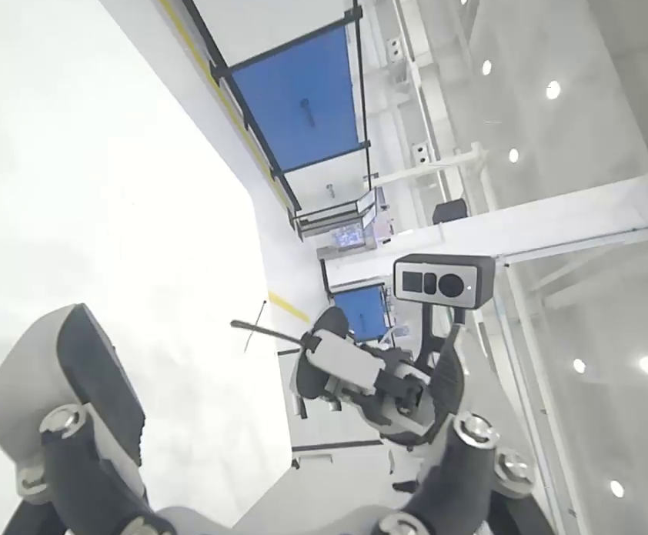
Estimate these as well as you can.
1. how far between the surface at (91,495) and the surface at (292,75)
2.31 m
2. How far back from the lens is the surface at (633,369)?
3.45 m
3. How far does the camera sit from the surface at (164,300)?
0.35 m
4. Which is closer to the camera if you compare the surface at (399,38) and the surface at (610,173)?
The surface at (610,173)
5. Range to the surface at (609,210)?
3.05 m
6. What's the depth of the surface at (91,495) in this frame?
0.06 m
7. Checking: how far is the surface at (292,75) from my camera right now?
2.06 m
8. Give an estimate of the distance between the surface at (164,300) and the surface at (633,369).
4.29 m
